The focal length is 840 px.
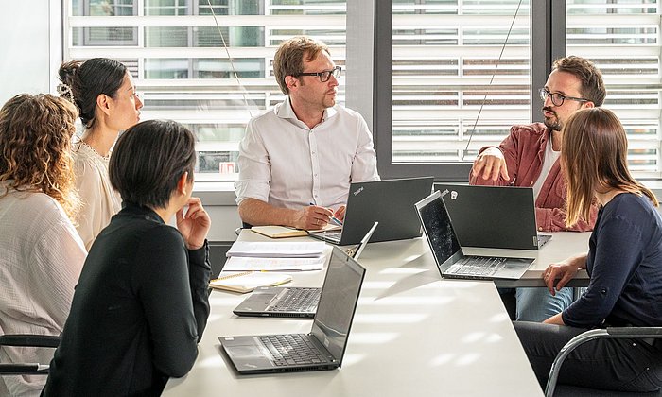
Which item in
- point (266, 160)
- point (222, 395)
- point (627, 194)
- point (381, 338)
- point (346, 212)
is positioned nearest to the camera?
point (222, 395)

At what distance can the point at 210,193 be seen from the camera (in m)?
4.48

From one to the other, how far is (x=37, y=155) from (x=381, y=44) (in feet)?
8.69

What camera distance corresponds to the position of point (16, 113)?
2.22 metres

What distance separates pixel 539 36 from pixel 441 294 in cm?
258

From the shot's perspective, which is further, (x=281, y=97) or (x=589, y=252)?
(x=281, y=97)

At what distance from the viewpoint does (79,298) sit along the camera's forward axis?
1.70m

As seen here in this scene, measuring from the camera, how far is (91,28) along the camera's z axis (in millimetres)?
4605

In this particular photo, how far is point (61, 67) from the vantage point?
3057 millimetres

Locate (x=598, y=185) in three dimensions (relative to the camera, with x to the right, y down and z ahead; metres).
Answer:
(0.80, -0.04, 2.52)

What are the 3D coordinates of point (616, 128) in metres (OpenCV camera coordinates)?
(0.86, -0.21, 2.53)

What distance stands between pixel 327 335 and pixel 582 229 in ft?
6.22

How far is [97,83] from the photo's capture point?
3.07 m

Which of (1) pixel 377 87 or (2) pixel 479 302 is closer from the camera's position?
(2) pixel 479 302

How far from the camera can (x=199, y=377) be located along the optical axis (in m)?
1.66

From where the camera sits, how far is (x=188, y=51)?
4.56 meters

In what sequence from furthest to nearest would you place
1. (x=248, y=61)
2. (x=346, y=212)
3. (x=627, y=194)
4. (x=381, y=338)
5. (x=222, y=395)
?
(x=248, y=61), (x=346, y=212), (x=627, y=194), (x=381, y=338), (x=222, y=395)

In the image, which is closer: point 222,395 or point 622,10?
point 222,395

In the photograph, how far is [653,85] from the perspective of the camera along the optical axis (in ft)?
15.0

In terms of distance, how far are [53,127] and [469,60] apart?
9.23 ft

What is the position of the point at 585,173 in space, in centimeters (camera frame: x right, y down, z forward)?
(77, -8, 253)

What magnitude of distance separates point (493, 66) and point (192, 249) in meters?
2.95

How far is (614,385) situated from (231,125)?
2803 millimetres
